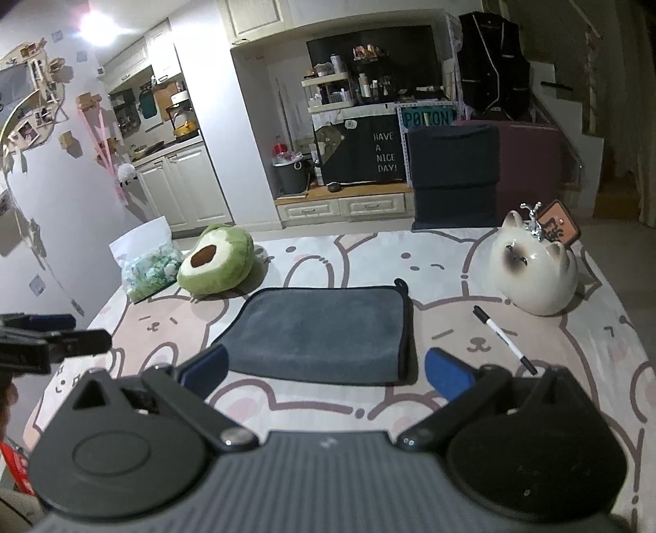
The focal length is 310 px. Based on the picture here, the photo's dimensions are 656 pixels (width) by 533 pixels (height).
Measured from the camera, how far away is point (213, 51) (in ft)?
5.11

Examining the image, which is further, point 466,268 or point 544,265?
point 466,268

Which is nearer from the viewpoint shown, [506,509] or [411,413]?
[506,509]

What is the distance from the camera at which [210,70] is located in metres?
1.66

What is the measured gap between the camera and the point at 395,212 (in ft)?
7.03

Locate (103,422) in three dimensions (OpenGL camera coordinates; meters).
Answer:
(-0.052, -0.033, -0.050)

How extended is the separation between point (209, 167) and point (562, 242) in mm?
2409

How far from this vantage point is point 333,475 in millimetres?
46

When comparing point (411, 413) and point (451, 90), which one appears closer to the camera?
point (411, 413)

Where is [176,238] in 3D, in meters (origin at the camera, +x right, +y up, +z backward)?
(-1.491, 0.406, -2.740)

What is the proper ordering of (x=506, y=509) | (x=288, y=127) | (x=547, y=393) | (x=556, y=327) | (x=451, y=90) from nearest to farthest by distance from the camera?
1. (x=506, y=509)
2. (x=547, y=393)
3. (x=556, y=327)
4. (x=451, y=90)
5. (x=288, y=127)

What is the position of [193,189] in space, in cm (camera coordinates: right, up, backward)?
(-115.3, 76.6, -235.9)

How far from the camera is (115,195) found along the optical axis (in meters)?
0.98

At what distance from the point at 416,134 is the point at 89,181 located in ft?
4.13

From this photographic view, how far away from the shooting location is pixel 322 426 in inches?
13.59

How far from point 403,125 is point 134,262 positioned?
5.742ft

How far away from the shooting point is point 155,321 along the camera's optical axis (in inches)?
22.79

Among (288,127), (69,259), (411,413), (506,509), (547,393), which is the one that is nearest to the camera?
(506,509)

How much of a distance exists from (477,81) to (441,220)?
3.374 feet

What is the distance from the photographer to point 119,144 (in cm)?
95.0

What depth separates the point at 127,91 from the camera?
2190 millimetres

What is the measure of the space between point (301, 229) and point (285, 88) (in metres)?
1.18

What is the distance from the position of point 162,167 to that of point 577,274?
9.214 feet
